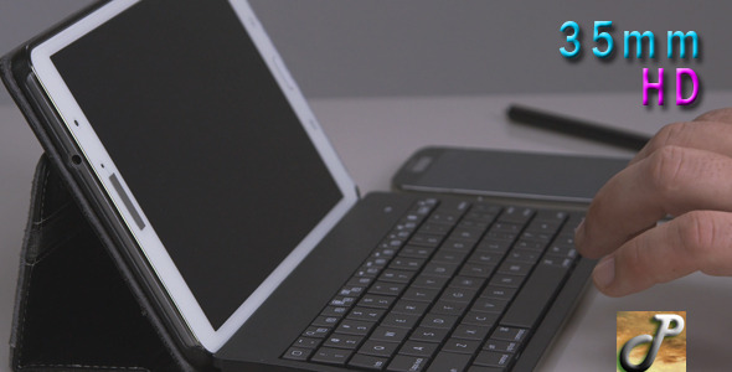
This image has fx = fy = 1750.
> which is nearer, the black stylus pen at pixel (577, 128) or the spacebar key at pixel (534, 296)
The spacebar key
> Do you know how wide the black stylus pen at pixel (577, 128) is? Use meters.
0.009 m
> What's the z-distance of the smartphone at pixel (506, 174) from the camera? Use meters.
0.917 m
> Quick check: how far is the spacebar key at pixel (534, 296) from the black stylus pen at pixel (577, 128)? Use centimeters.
22.8 cm
